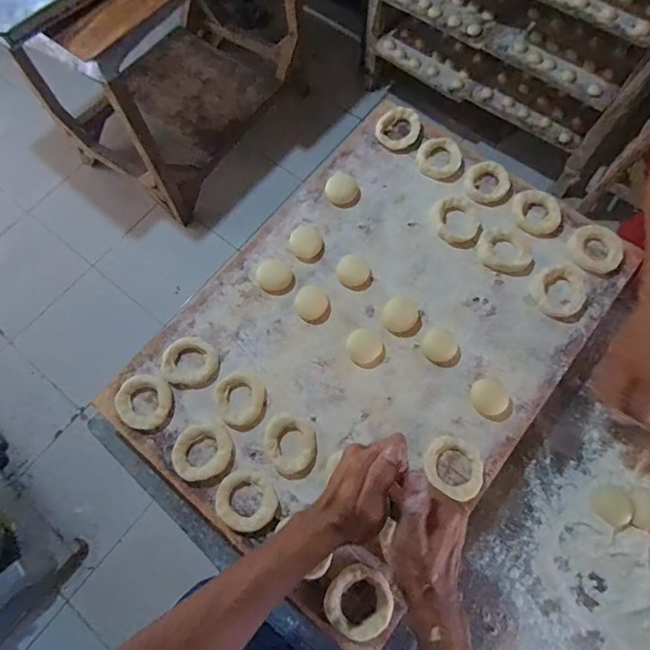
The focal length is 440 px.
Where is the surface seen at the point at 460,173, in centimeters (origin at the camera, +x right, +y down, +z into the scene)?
(19.3, -21.8, 63.2)

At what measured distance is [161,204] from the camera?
5.477ft

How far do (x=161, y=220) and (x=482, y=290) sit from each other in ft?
4.746

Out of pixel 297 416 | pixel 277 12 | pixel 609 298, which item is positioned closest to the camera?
pixel 297 416

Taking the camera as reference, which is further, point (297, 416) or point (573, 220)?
point (573, 220)

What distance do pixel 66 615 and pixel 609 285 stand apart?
1689mm

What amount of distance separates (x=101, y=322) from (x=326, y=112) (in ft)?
4.437

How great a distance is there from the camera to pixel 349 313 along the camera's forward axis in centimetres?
56.9

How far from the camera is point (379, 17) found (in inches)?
65.55

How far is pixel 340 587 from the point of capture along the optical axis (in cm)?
46.1

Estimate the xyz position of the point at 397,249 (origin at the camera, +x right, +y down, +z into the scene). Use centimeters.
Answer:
(9.9, -10.2, 59.9)

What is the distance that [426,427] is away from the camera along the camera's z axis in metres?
0.526

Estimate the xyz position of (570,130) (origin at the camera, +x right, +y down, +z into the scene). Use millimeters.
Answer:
(844, -669, 1531)

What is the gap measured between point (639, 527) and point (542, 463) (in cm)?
11.4

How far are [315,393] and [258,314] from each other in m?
0.128

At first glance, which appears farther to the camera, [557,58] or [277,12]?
[277,12]

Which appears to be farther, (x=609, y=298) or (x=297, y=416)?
(x=609, y=298)

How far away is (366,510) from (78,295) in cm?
167.9

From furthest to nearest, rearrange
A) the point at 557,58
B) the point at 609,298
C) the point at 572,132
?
the point at 572,132
the point at 557,58
the point at 609,298

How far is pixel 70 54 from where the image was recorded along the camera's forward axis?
1175mm

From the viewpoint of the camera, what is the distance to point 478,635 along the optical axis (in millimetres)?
484

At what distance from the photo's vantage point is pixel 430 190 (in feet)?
2.049

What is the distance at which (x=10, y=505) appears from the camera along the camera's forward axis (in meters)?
1.351
